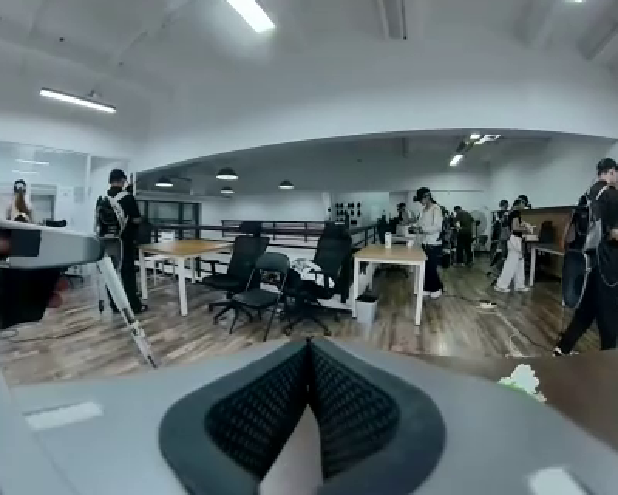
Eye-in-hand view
**Estimate the camera's range to the spot at pixel (399, 48). A rough figure will do.**
2.1 meters

**Estimate the camera's range to the spot at pixel (328, 297). A rough figure will do.**
2.4 meters

**Estimate the camera's range to the spot at pixel (411, 132). A rough figure will do.**
2.2 meters

**Estimate the camera's range to the spot at pixel (456, 164). A rough figure will do.**
4.0 meters

**Estimate the camera's range to the spot at pixel (153, 206). A rough figure will do.**
4.5 meters

**Estimate the camera's range to the spot at pixel (314, 19). A rough figure will do.**
2.0 meters

**what is distance between the spot at pixel (328, 297) and the spot at pixel (399, 48)
A rough figure will do.**
2.9 meters

**the camera and the spot at pixel (349, 381) more than 0.033 meters apart? Yes or no?**
yes

